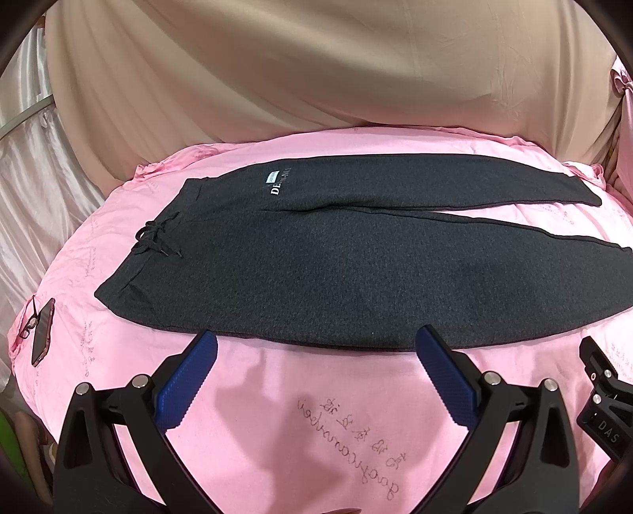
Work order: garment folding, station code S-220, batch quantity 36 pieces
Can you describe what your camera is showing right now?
A pair of dark drawstring pants lies spread out on a pink sheet, with beige fabric hanging behind it and black gripper jaws with blue pads in the foreground.
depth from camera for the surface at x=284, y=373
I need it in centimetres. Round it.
18 cm
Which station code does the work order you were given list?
S-220
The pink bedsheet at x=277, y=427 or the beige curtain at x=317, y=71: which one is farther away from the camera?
The beige curtain
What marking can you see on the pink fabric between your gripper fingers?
It has a line of dark cursive-style lettering with some characters written beside it.
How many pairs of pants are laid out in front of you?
One pair
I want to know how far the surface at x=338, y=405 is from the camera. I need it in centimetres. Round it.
16 cm
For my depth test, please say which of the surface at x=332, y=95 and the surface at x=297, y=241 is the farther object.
The surface at x=332, y=95
